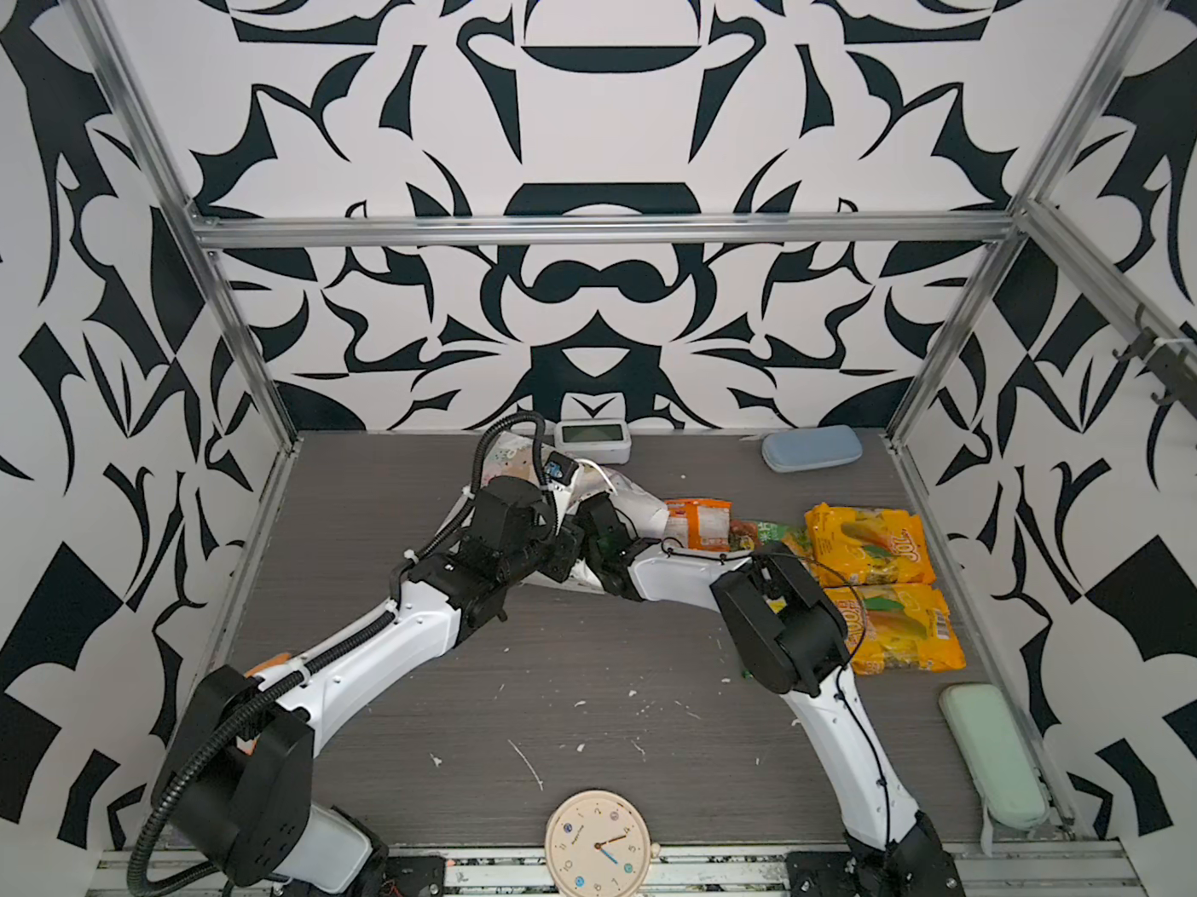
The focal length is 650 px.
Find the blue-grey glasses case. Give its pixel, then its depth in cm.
(783, 451), 117.5 cm
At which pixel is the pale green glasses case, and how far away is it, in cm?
(1006, 770), 81.3 cm
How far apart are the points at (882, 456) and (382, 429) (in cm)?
97.0
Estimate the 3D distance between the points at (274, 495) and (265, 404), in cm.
16.9
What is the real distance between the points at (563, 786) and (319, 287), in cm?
84.3
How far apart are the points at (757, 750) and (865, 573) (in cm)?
31.9
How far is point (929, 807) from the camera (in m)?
0.67
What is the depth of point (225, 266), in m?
1.01
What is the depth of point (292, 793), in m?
0.45
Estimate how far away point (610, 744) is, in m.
0.87
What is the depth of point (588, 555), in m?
0.86
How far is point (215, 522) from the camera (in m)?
1.03
